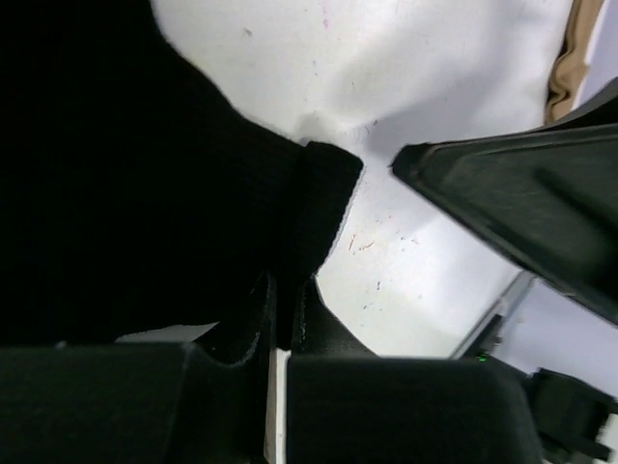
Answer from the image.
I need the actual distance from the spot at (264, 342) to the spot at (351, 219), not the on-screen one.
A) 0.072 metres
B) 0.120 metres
B
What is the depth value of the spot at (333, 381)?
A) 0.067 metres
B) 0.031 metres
B
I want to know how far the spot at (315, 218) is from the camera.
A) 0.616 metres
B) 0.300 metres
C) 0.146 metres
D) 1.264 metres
C
